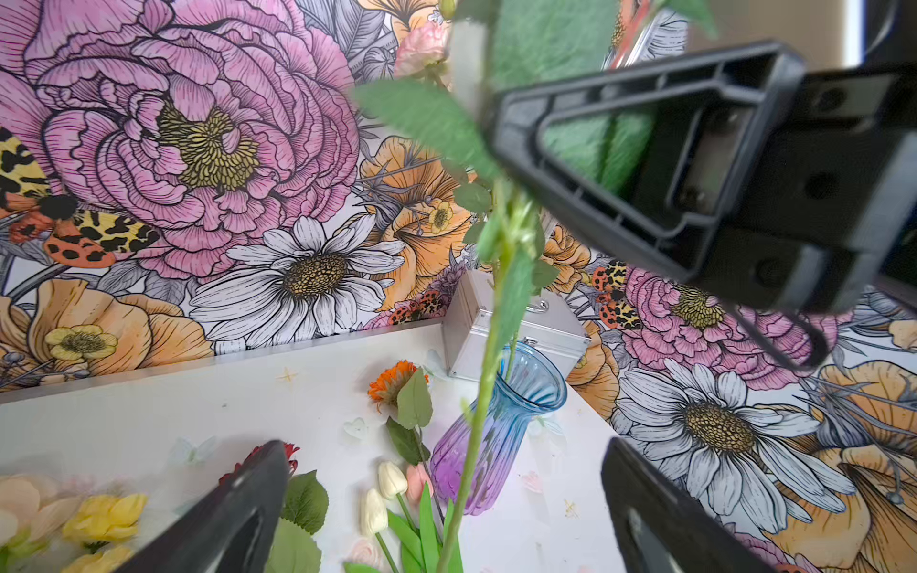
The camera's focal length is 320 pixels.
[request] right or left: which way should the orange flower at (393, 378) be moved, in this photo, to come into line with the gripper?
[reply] right
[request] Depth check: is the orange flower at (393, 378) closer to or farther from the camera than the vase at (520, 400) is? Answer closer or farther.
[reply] farther
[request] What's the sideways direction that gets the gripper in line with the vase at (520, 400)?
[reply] right
